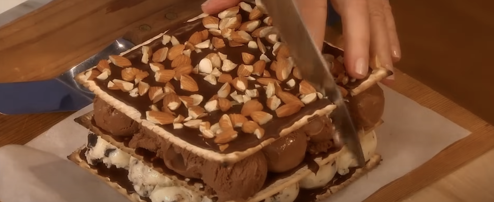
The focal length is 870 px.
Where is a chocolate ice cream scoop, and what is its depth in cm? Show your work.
Position in the image: (113, 119)
Edge pixels: (93, 106), (135, 132)
Apparent size = √((135 - 93)² + (132 - 106)²) = 49 px
Actual size ≈ 4.7 cm
Depth = focal length · actual size / apparent size = 870 · 4.7 / 49 = 83.4 cm
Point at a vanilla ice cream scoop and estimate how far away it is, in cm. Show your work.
Position in the image: (319, 177)
Edge pixels: (301, 187), (336, 167)
Apparent size = √((336 - 301)² + (187 - 167)²) = 40 px
Actual size ≈ 4.2 cm
Depth = focal length · actual size / apparent size = 870 · 4.2 / 40 = 91.3 cm
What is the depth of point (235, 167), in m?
0.770
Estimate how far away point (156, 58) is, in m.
0.858
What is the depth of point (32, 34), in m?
1.094
